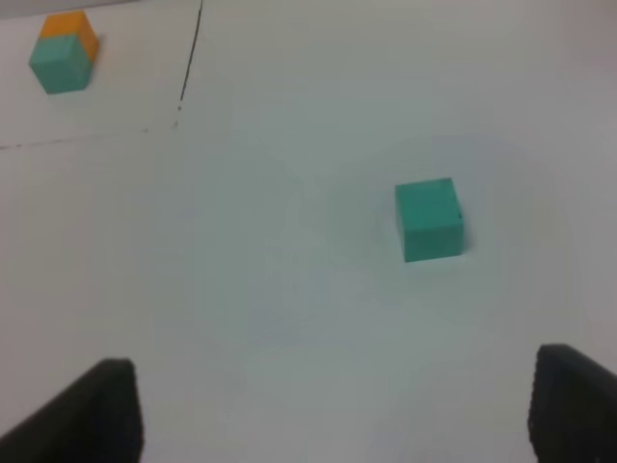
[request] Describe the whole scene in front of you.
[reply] You are looking down at a mostly empty, pale grey surface with a few thin dark lines at the upper left. A teal block sits on its own right of centre, while a second teal block is next to an orange one in the top left corner. Your two dark, blurry gripper fingers show at the bottom left and bottom right.
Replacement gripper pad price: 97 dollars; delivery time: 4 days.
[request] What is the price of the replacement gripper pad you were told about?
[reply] 97 dollars
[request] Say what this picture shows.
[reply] A pale surface seen from above, with a teal block near the middle right, another teal block beside an orange one at the top left, and dark gripper fingers at the bottom corners.
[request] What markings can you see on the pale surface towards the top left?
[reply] Thin dark lines
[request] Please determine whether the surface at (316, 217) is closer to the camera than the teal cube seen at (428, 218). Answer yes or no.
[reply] no
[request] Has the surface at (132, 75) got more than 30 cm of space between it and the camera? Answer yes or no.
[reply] yes
